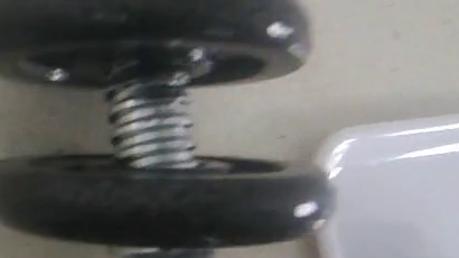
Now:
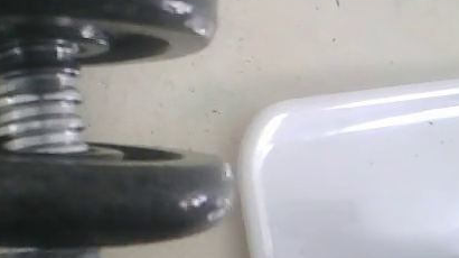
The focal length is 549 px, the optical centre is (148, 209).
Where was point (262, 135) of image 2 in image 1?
[330, 158]
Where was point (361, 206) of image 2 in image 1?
[427, 229]
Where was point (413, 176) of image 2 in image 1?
out of view
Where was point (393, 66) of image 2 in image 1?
[454, 94]
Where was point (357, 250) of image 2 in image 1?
out of view
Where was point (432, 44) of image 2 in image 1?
out of view
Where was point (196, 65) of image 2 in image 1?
[268, 94]
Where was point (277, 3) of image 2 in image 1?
[341, 37]
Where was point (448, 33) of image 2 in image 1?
out of view
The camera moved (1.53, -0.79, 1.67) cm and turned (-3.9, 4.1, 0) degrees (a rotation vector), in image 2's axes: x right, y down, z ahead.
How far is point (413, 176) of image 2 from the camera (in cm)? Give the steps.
Match in image 1: out of view, so can't triangulate
Estimated depth ≈ 29.0 cm
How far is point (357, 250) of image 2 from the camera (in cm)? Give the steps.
Match in image 1: out of view, so can't triangulate
Estimated depth ≈ 26.3 cm
